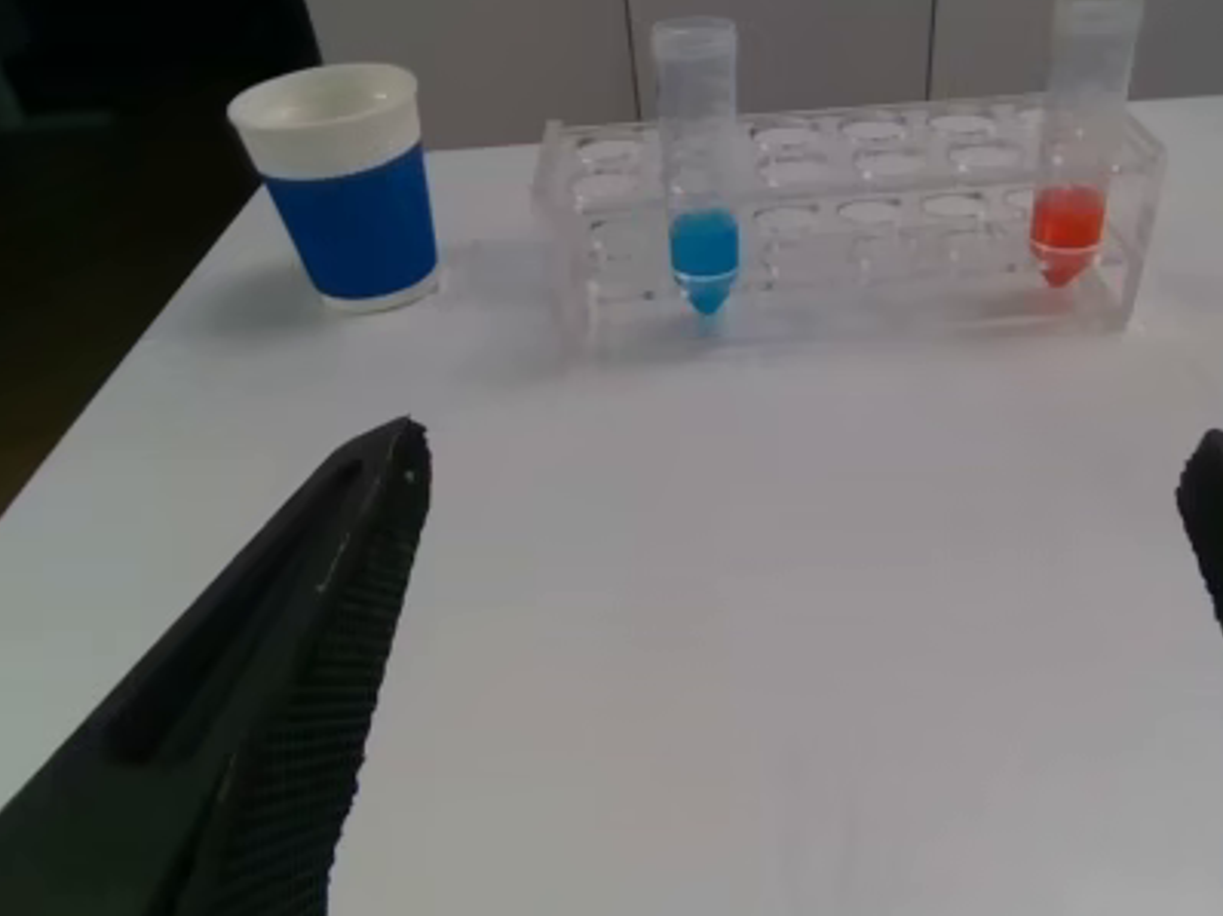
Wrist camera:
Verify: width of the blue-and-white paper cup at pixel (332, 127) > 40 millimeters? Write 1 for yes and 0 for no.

1

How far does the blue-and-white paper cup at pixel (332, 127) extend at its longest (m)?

Measured end to end, the blue-and-white paper cup at pixel (332, 127) is approximately 0.11 meters.

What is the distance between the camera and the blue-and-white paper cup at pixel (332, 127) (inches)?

The distance between the lens and the blue-and-white paper cup at pixel (332, 127) is 15 inches.

